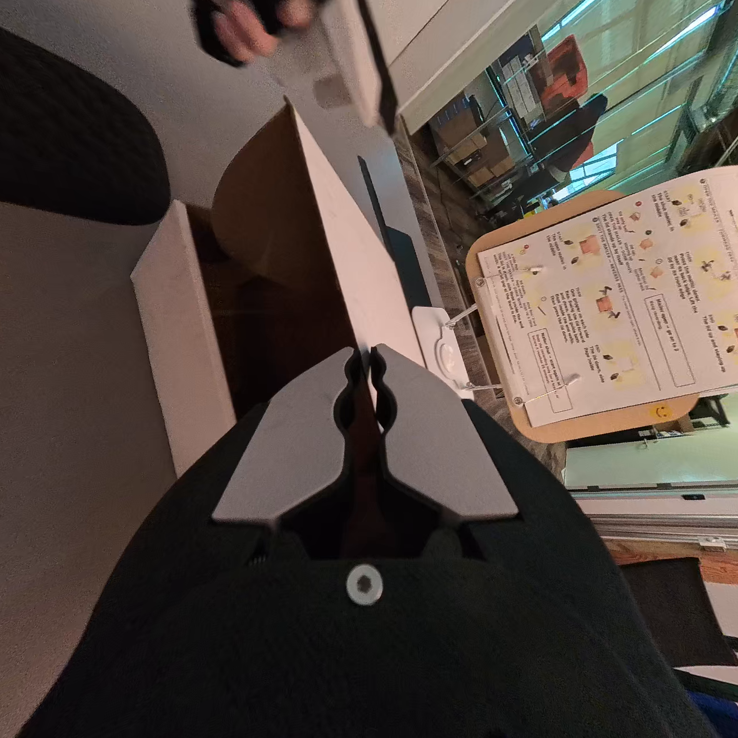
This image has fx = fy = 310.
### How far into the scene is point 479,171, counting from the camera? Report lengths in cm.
~370.1cm

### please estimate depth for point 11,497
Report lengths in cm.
~17.4cm

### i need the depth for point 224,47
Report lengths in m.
~0.220m

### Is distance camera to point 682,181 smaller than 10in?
no

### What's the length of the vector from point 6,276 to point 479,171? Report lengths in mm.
~4471mm

